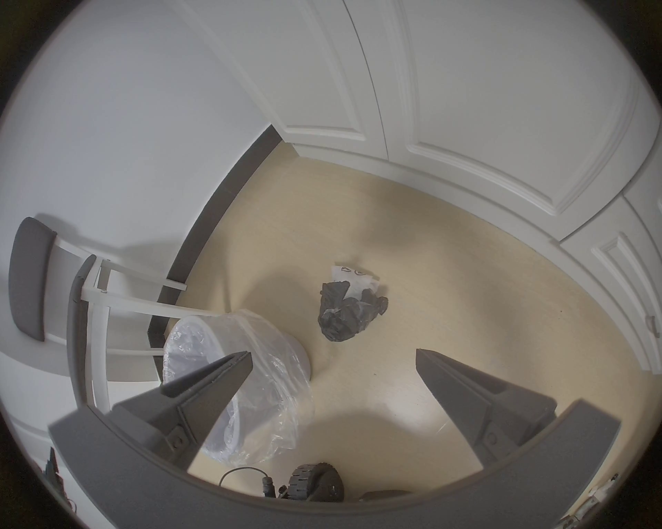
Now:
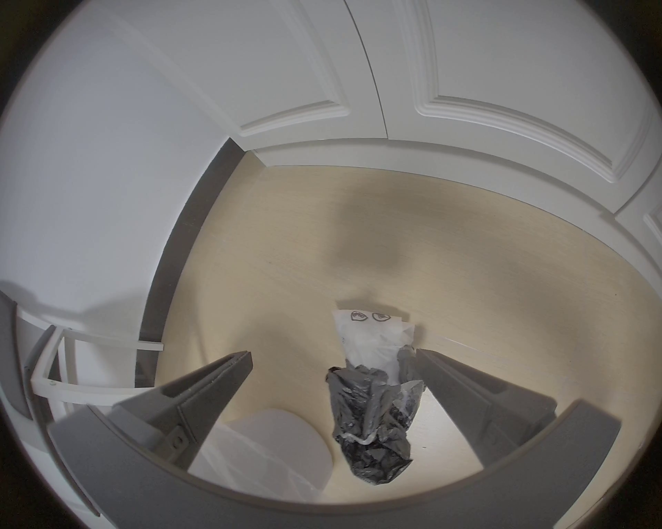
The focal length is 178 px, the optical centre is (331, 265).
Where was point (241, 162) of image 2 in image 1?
[278, 146]
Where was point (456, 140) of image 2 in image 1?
[431, 170]
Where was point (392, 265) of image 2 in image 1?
[375, 245]
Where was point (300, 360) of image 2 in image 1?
[303, 297]
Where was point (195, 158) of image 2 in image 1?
[241, 137]
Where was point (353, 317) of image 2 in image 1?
[342, 269]
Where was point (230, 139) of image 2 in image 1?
[271, 126]
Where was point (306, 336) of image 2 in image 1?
[310, 282]
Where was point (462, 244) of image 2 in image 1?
[425, 240]
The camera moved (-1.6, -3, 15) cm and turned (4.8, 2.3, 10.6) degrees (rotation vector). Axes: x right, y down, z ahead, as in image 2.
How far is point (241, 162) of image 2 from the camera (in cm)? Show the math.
Match in image 1: (278, 146)
Lens distortion: too large to triangulate
Depth by eye ≈ 60.0 cm
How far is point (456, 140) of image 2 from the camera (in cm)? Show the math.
Match in image 1: (431, 170)
Lens distortion: too large to triangulate
Depth by eye ≈ 18.0 cm
